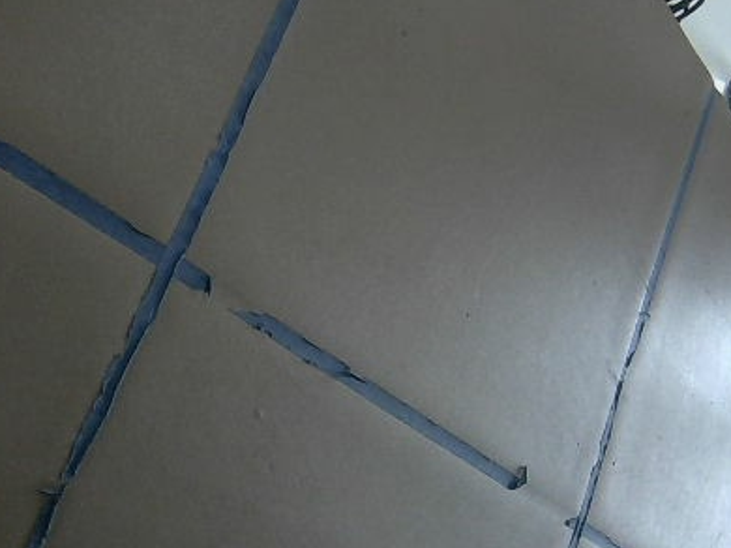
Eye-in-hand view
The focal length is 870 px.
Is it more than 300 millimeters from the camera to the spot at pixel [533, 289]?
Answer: yes
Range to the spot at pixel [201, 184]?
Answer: 399 millimeters
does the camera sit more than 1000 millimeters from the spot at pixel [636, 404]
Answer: no
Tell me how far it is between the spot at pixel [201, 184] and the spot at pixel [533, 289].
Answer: 268 millimeters
